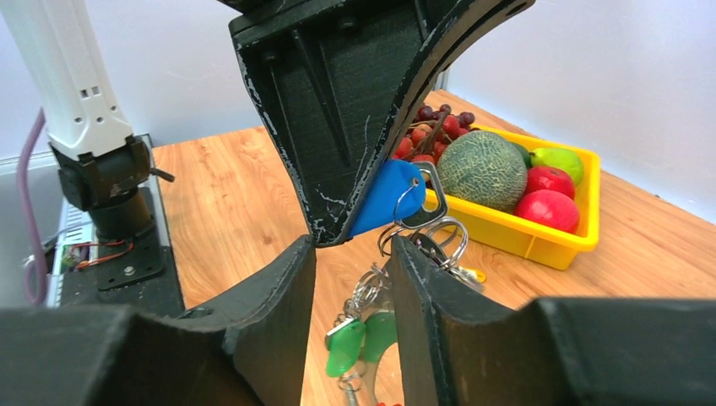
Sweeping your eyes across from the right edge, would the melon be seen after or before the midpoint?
before
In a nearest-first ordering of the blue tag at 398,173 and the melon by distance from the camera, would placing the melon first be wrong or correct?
wrong
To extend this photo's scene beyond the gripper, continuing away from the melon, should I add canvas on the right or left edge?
left
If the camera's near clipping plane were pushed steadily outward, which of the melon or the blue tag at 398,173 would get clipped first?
the blue tag
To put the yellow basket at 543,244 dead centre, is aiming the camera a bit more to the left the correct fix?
no
